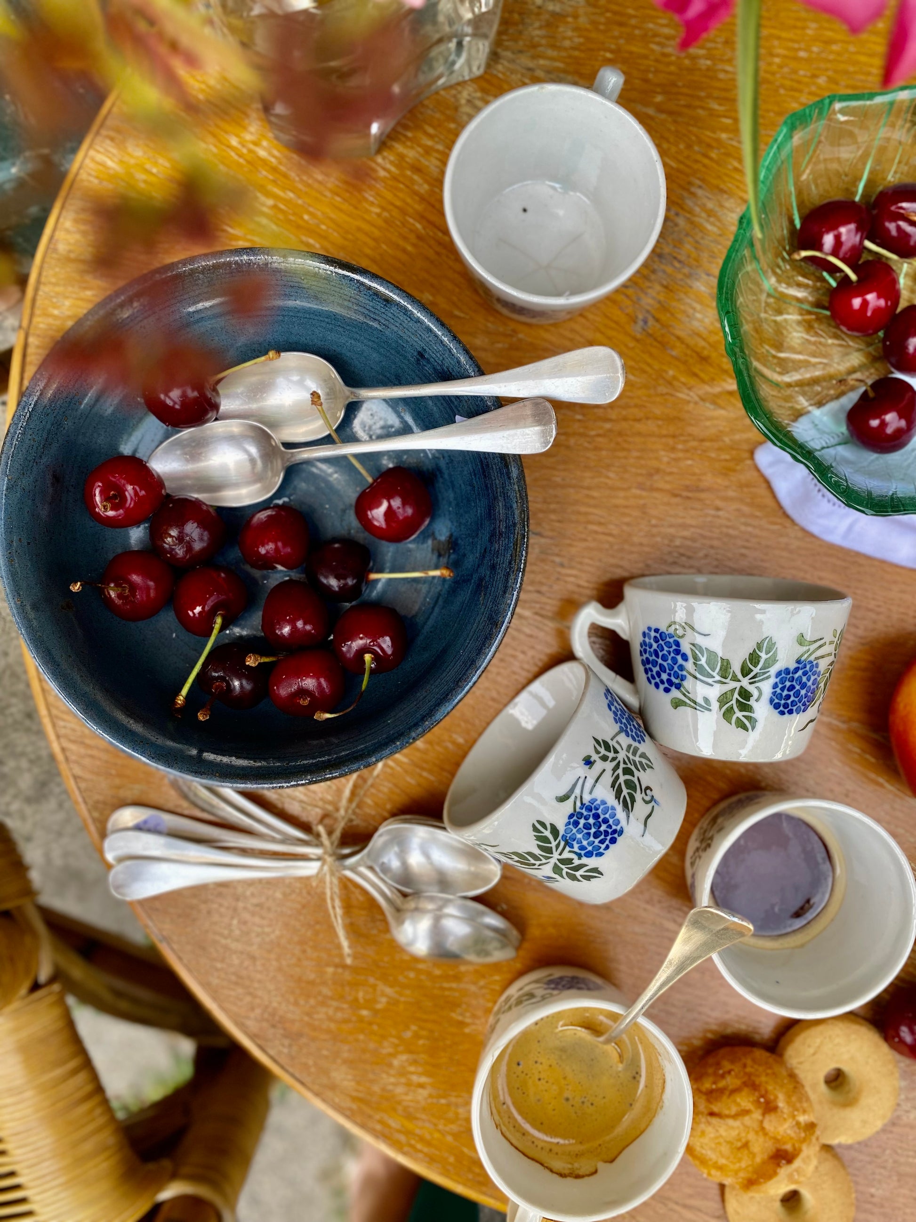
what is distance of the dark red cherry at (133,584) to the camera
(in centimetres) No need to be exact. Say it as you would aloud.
thirty-eight centimetres

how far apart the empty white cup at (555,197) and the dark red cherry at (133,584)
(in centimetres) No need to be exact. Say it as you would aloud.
twenty centimetres

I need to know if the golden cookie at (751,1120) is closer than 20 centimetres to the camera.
nope

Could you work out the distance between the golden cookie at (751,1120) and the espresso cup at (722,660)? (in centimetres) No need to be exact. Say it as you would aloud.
sixteen centimetres

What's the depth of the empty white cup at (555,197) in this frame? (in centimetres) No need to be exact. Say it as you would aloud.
forty-two centimetres

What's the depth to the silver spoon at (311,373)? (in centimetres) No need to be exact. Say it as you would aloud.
thirty-nine centimetres

